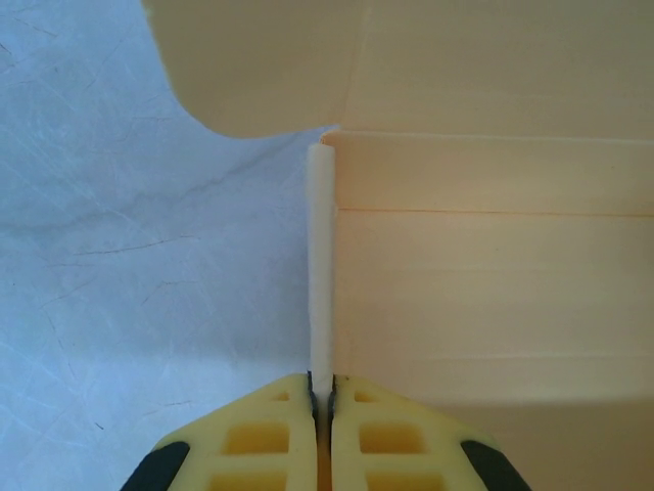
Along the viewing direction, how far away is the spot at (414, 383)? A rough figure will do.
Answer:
14 cm
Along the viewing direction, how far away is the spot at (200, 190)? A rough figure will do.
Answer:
14 cm
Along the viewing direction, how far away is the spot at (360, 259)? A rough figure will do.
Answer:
14 cm
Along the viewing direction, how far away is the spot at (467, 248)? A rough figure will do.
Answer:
14 cm
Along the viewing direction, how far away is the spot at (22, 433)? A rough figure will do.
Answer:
14 cm
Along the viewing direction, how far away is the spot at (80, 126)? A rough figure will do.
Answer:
14 cm
